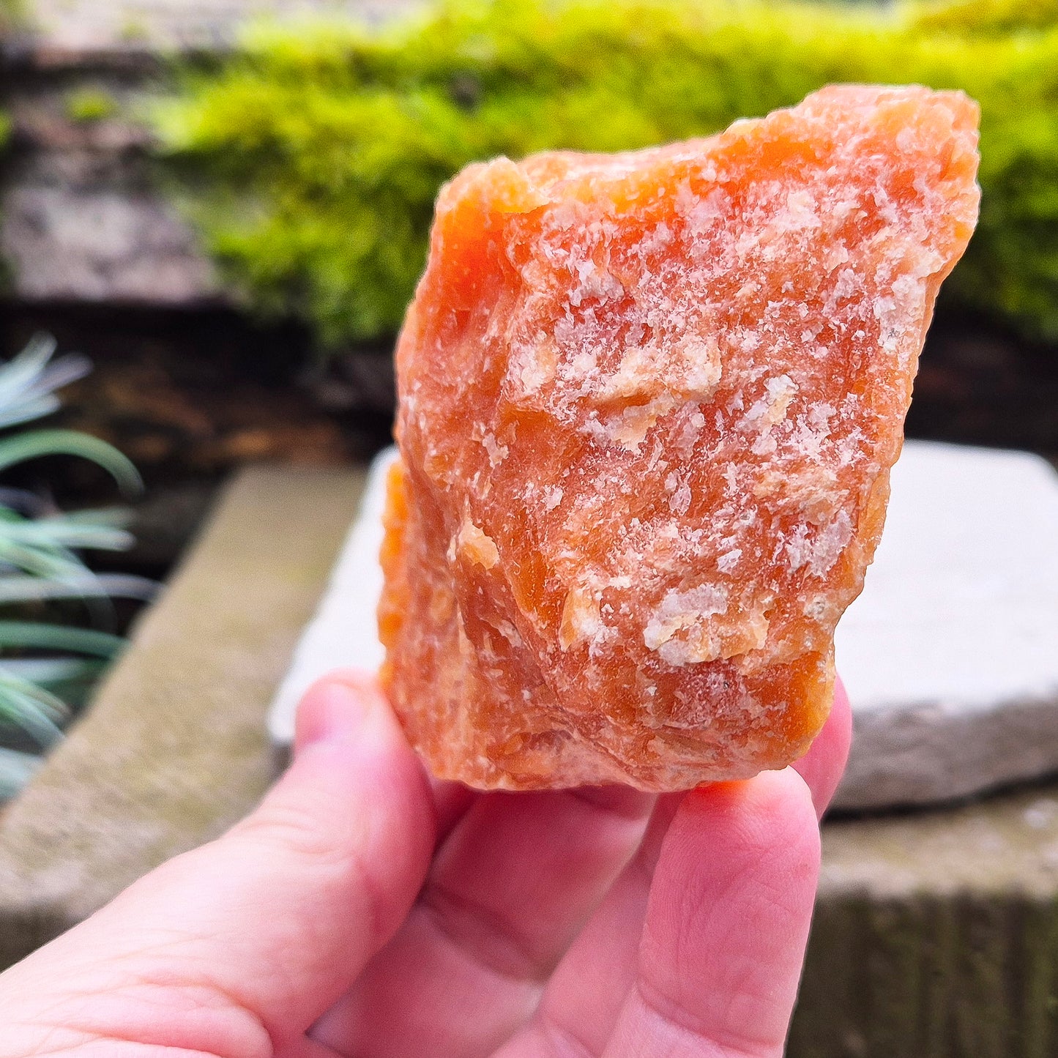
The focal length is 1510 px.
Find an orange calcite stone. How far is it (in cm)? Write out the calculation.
Location: (660, 440)
Opposite edges: (480, 784), (846, 86)
Size in pixels = √((846 − 480)² + (784 − 86)²) = 788 px
Real size ≈ 8.7 cm
Depth = focal length × real size / size in pixels = 1510 × 8.7 / 788 = 16.7 cm
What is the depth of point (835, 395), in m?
0.164
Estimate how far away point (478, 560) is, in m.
0.175
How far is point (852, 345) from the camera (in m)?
0.164
